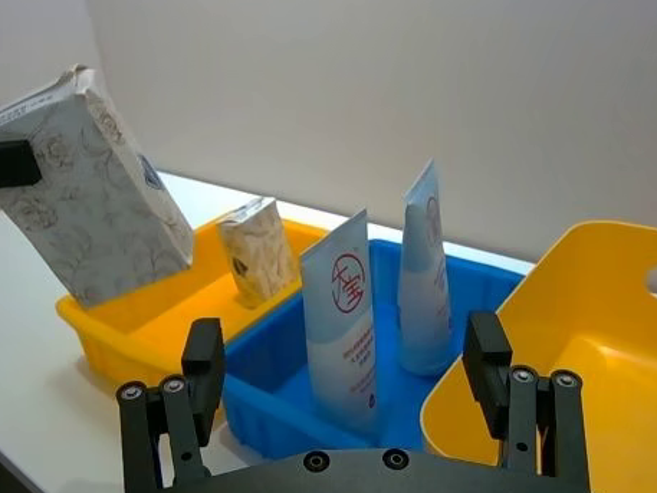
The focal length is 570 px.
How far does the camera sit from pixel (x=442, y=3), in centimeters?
54.3 cm
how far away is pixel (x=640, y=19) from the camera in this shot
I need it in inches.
17.7 in
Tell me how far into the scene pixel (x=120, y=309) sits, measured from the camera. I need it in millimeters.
533 mm
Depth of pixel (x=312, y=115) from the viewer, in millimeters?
709 mm
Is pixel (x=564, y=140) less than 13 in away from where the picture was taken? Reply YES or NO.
NO
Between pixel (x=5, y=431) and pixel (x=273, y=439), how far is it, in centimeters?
23.8 cm
